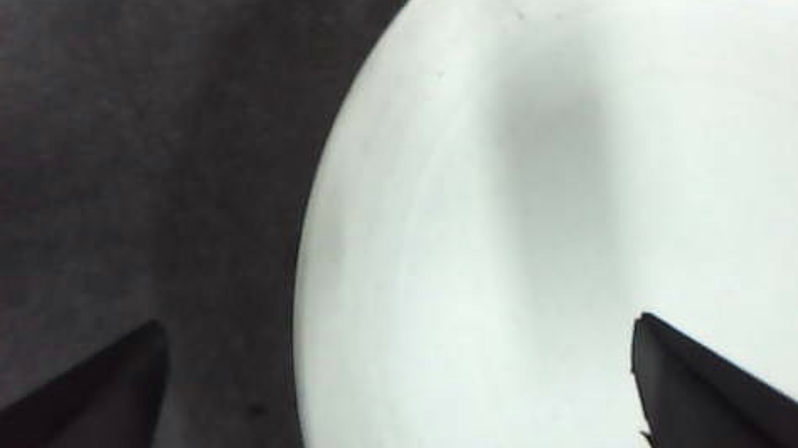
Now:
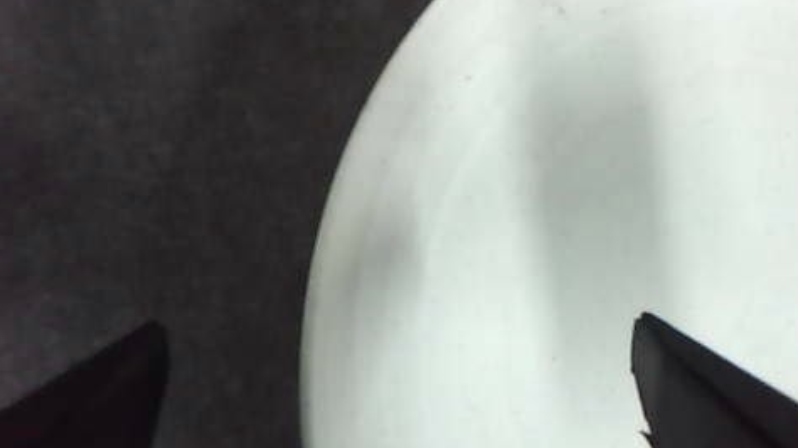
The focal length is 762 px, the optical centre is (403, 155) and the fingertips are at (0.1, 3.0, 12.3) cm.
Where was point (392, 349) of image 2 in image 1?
[375, 310]
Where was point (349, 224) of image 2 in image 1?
[335, 200]
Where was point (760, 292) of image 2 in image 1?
[702, 266]
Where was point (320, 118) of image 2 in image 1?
[312, 109]
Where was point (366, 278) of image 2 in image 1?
[351, 248]
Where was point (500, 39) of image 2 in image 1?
[468, 40]
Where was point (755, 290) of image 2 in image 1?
[697, 264]
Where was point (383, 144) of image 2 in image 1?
[364, 128]
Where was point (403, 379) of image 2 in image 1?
[385, 338]
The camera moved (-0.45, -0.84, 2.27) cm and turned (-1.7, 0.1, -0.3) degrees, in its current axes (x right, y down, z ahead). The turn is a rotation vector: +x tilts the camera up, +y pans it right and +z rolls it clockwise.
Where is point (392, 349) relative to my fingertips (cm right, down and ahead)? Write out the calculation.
Match in image 1: (375, 310)
Lens distortion: small
With the camera's turn undone = (375, 310) rotated by (1.7, -0.1, 0.3) degrees = (373, 286)
Shift in y = 286 − 349 = -63 px
Pixels from centre = 286 − 155 = 131 px
Depth = (focal length × move down − pixels from centre × move ahead) ÷ shift = (762 × (-0.84) − 131 × 2.27) ÷ (-63) = (-640.08 − 297.37) ÷ (-63) = -937.45 ÷ (-63) = 14.9 cm
Right of the camera = (x − centre x) × depth ÷ focal length = (392 − 403) × 14.9 ÷ 762 = -0.2 cm
Down from the camera = (y − centre y) × depth ÷ focal length = (349 − 155) × 14.9 ÷ 762 = 3.8 cm
From the fingertips = (right, down, depth) − fingertips = (-0.2, 3.8, 14.9) − (0.1, 3.0, 12.3) = (-0.3, 0.8, 2.6) cm
Would the fingertips close on that exact spot? no
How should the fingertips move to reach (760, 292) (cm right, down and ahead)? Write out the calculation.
Match in image 1: (702, 266)
Lens distortion: small
With the camera's turn undone = (702, 266) rotated by (1.7, -0.1, 0.3) degrees = (699, 244)
Shift in x = 699 − 760 = -61 px
Pixels from centre = 699 − 403 = 296 px
Depth = (focal length × move right − pixels from centre × move ahead) ÷ shift = (762 × (-0.45) − 296 × 2.27) ÷ (-61) = (-342.9 − 671.92) ÷ (-61) = -1014.82 ÷ (-61) = 16.6 cm
Right of the camera = (x − centre x) × depth ÷ focal length = (760 − 403) × 16.6 ÷ 762 = 7.8 cm
Down from the camera = (y − centre y) × depth ÷ focal length = (292 − 155) × 16.6 ÷ 762 = 3.0 cm
From the fingertips = (right, down, depth) − fingertips = (7.8, 3.0, 16.6) − (0.1, 3.0, 12.3) = (7.7, 0.0, 4.3) cm
Would the fingertips close on that exact spot? no
